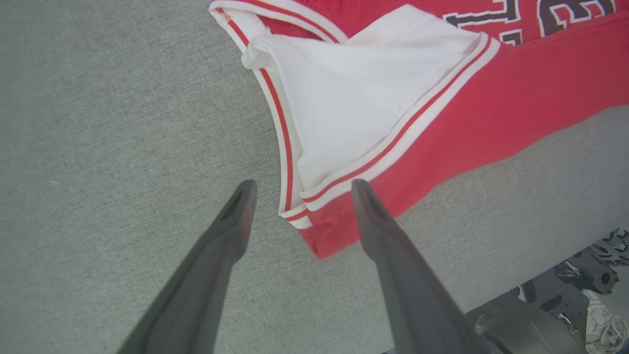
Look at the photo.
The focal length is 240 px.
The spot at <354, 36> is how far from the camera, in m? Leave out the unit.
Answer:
0.159
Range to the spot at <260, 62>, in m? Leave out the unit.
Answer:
0.152
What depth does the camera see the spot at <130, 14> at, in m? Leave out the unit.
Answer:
0.156
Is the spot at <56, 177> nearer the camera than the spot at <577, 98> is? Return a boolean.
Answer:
true
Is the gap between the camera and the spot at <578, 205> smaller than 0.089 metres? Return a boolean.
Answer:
false
